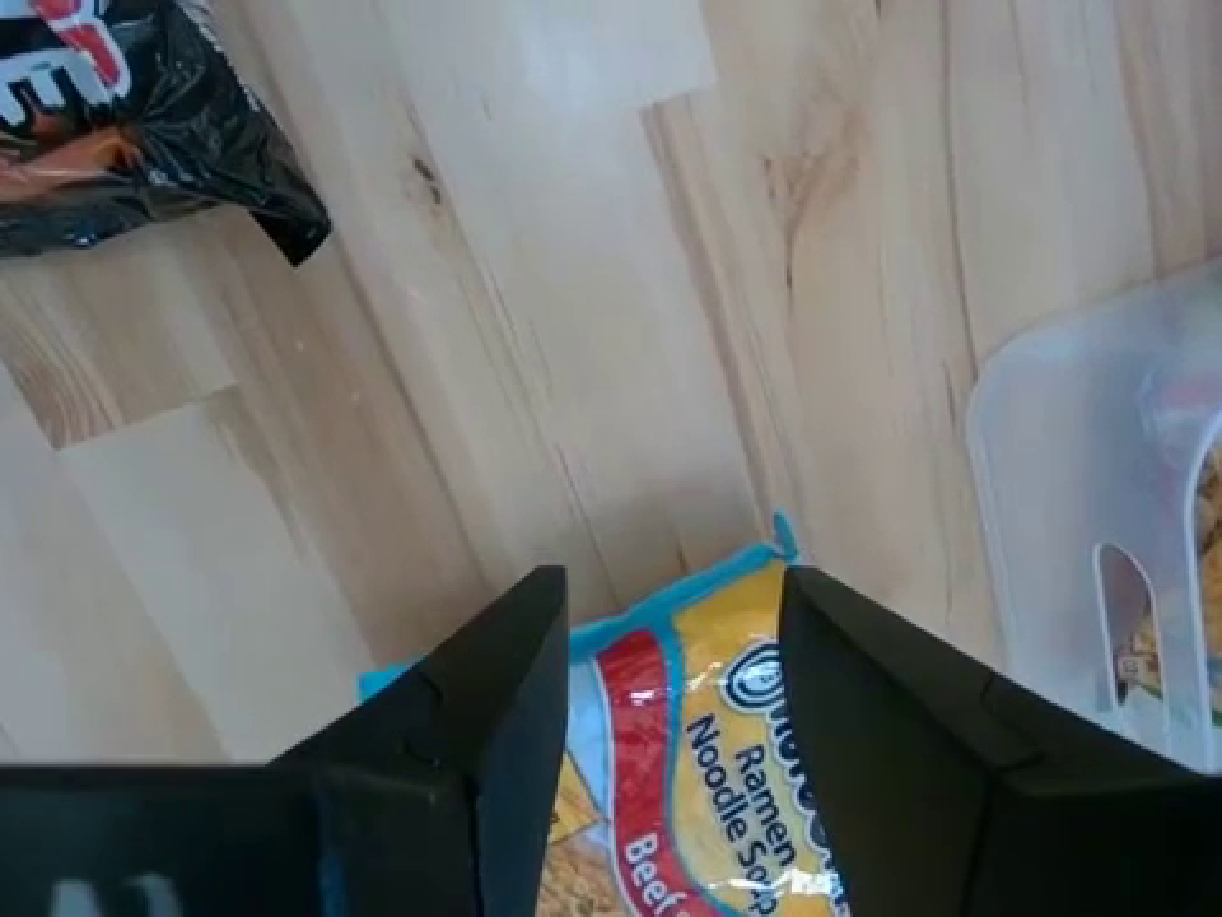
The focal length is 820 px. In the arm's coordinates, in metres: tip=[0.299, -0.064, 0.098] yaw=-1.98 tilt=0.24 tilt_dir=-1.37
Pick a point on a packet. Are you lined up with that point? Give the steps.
Packet: at (6, 126)
Spot straight below the gripper: (561, 446)
Offset right in the picture ≈ -0.099 m
Offset up in the picture ≈ 0.066 m
Picture right, in the arm's axes = (cos(yaw), sin(yaw)) = (cos(-1.98), sin(-1.98)) = (-0.398, -0.917)
Picture up, in the arm's axes = (-sin(yaw), cos(yaw)) = (0.917, -0.398)
Move = offset right × picture right + offset up × picture up = -0.099 × (-0.398, -0.917) + 0.066 × (0.917, -0.398) = (0.100, 0.065) m
New position = tip + move = (0.299, -0.064) + (0.100, 0.065) = (0.399, 0.001) m
Distance to move = √(0.100² + 0.065²) = 0.119 m
Lined up (within 0.02 m)? 0.119 ≥ 0.02, so no
